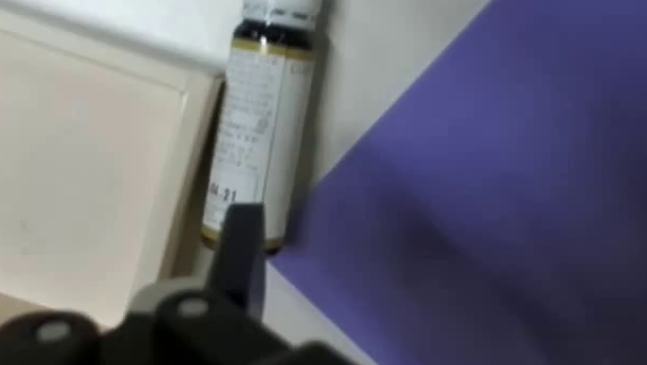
Relative to the camera, the spot at (37, 318) sits at a depth of 109 mm.
The camera depth at the spot at (202, 308) is 116 mm.
The depth of the spot at (97, 210) is 242 mm.
In camera coordinates, the spot at (154, 51) has a depth of 232 mm.
The Euclidean distance from the spot at (567, 201) to the spot at (202, 308) measures 150 mm.
Taking depth into account, the spot at (493, 193) and the spot at (37, 318) are 156 mm apart.
The spot at (493, 193) lies at roughly 236 mm from the camera.
From the viewpoint of this photo, the spot at (567, 201) is 235 mm away.
